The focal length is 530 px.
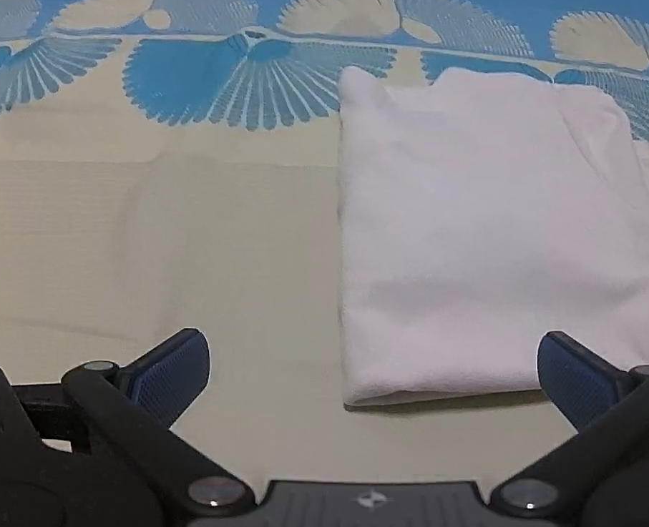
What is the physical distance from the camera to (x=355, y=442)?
275 mm

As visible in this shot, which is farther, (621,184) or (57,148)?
(57,148)

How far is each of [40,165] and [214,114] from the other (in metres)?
0.163

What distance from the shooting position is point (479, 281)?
0.980 ft

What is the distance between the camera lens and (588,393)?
4.29 inches

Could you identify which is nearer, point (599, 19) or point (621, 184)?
point (621, 184)

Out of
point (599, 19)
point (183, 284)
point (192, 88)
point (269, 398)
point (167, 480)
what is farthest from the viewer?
point (599, 19)

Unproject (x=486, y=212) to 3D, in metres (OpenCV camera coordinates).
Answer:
(0.101, -0.031, 0.318)

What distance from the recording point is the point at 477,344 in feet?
0.941

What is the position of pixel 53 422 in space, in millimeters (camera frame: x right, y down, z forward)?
(-53, 32, 91)

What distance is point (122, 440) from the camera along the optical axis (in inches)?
2.95

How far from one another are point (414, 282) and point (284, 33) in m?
0.361

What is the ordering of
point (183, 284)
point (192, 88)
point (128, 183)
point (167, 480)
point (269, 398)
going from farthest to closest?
1. point (192, 88)
2. point (128, 183)
3. point (183, 284)
4. point (269, 398)
5. point (167, 480)

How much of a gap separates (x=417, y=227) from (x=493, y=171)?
78 millimetres

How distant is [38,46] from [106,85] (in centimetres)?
16.2

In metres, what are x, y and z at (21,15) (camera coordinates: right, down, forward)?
(-0.434, -0.328, 0.594)

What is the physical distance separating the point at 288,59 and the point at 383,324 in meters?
0.321

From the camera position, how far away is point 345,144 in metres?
0.374

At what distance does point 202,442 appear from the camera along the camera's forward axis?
0.277 meters

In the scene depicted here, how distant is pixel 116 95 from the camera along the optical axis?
467mm

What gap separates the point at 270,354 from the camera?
1.017 feet

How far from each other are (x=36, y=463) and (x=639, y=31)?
76.1 centimetres

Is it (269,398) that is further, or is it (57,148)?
(57,148)
